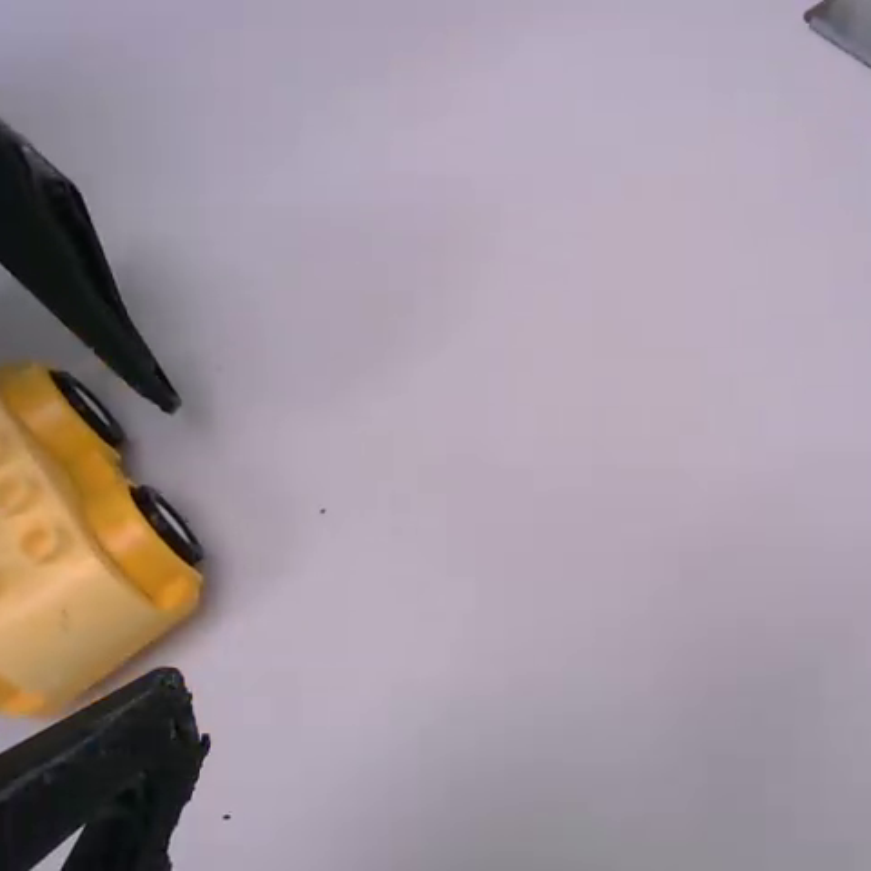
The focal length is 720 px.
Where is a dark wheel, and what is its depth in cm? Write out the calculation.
Pixel: (95, 416)
Edge pixels: (56, 371), (122, 445)
Apparent size = √((122 - 56)² + (445 - 371)²) = 99 px
True size ≈ 2.9 cm
Depth = focal length · true size / apparent size = 720 · 2.9 / 99 = 21.1 cm
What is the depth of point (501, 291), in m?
0.25
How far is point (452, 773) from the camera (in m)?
0.18
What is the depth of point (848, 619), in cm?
20.4
